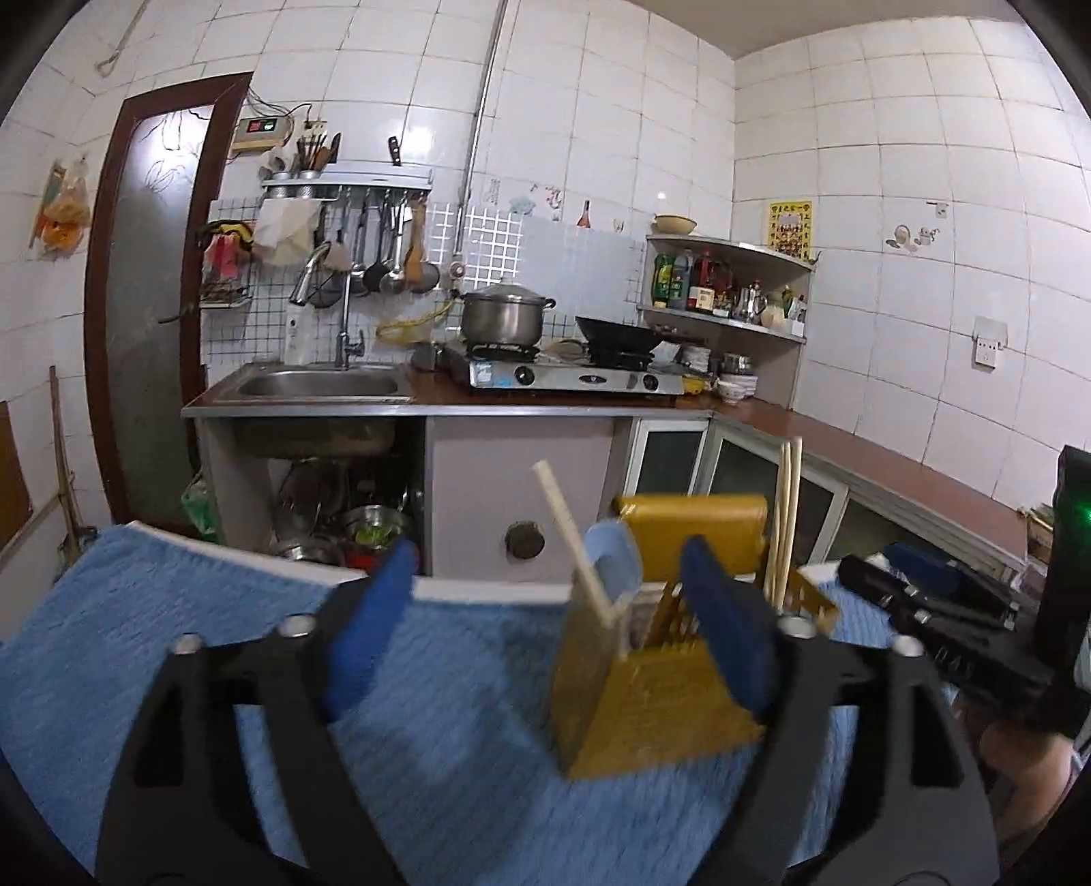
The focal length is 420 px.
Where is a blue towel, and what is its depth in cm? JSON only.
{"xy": [444, 737], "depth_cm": 21.4}
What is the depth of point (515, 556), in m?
1.25
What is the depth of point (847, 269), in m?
1.26
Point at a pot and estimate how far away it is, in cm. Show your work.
Location: (505, 317)
Opposite edges: (462, 314), (543, 320)
Apparent size = √((543 - 462)² + (320 - 314)²) = 81 px
True size ≈ 23.5 cm
Distance from the camera = focal length × true size / apparent size = 420 × 23.5 / 81 = 121.9 cm
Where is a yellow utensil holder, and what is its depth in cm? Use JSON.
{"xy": [655, 689], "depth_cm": 16.6}
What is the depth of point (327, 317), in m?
1.24
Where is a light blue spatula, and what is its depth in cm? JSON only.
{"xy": [614, 559], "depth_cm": 21.4}
